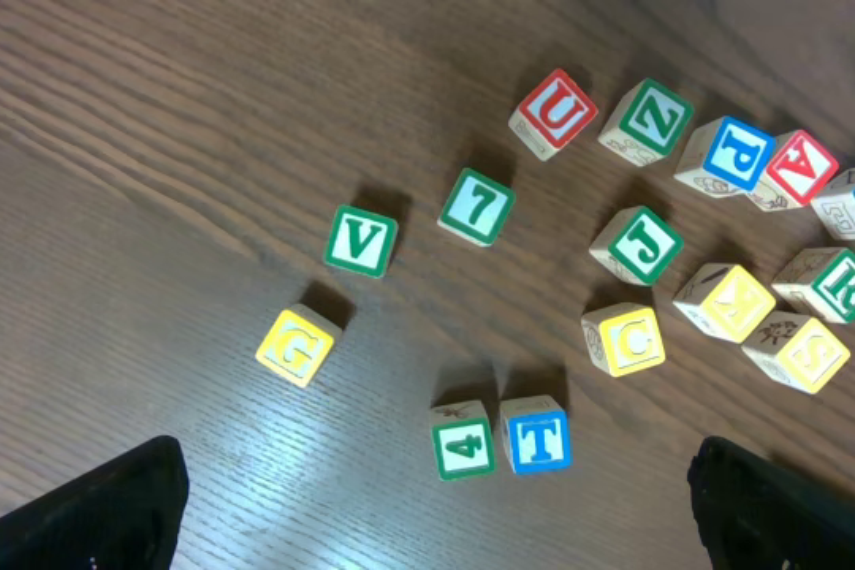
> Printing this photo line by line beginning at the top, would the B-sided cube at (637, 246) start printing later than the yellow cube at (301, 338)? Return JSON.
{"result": "no"}
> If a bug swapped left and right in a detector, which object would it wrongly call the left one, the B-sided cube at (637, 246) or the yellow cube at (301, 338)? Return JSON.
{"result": "the B-sided cube"}
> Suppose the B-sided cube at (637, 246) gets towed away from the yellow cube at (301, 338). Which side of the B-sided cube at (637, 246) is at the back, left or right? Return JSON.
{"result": "left"}
